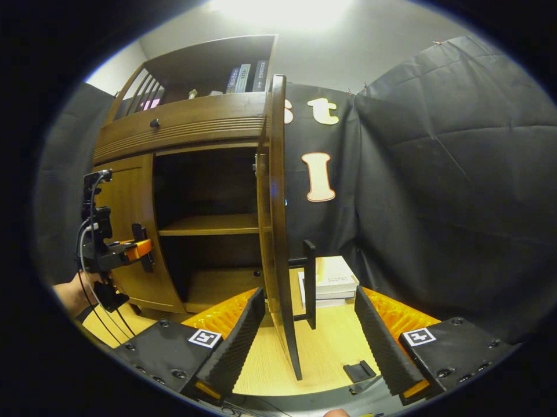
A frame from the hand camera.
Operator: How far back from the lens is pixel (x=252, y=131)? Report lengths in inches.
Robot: About 15.6 in
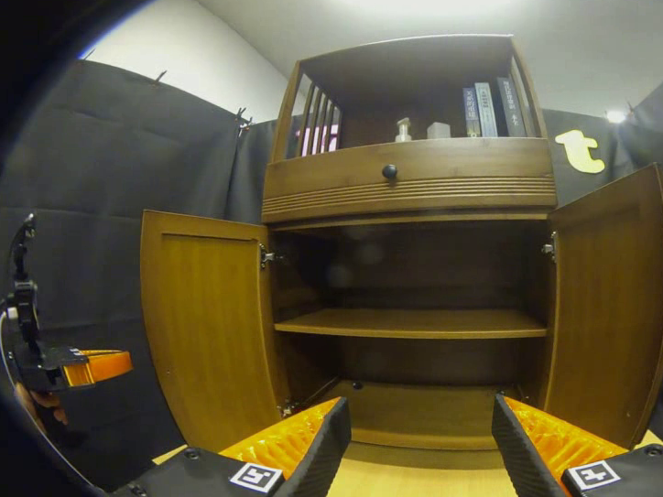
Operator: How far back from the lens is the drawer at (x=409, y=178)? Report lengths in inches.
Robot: About 19.5 in
